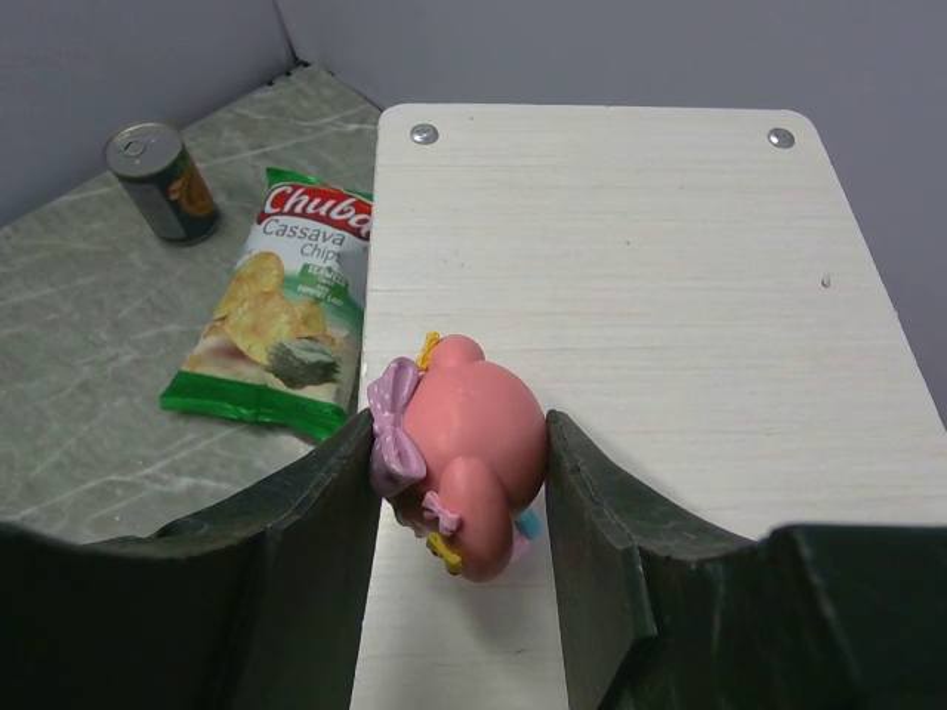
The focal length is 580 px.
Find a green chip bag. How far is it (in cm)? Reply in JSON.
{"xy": [274, 361], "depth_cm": 50.4}
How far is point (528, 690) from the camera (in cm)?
15.5
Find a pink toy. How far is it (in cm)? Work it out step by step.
Location: (462, 443)
Opposite edges: (384, 374), (525, 515)
Size in pixels = √((525 - 384)² + (515 - 374)²) = 199 px
Physical size ≈ 4.5 cm
Depth = focal length × physical size / size in pixels = 580 × 4.5 / 199 = 13.1 cm
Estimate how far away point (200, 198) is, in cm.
61.4
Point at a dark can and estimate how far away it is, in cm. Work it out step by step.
Location: (145, 156)
Opposite edges: (133, 200), (195, 168)
Size in pixels = √((195 - 133)² + (200 - 168)²) = 70 px
Physical size ≈ 6.7 cm
Depth = focal length × physical size / size in pixels = 580 × 6.7 / 70 = 55.5 cm
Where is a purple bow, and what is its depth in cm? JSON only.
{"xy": [400, 466], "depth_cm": 12.2}
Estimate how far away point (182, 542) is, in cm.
6.5
